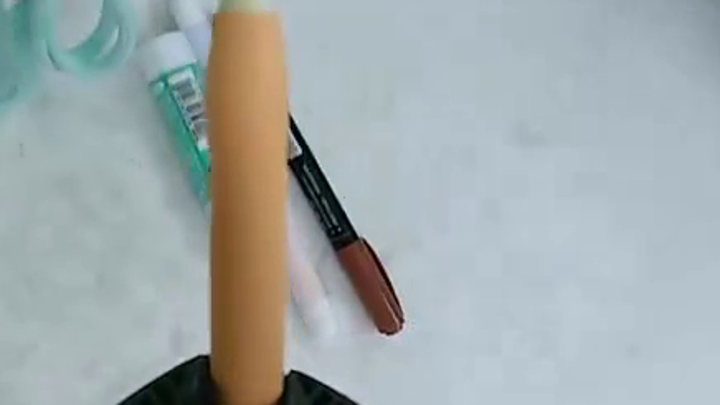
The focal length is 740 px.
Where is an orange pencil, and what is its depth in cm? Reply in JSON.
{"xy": [248, 66], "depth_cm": 11.4}
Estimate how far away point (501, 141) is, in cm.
33.7
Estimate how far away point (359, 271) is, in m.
0.308
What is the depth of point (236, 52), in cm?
11.3
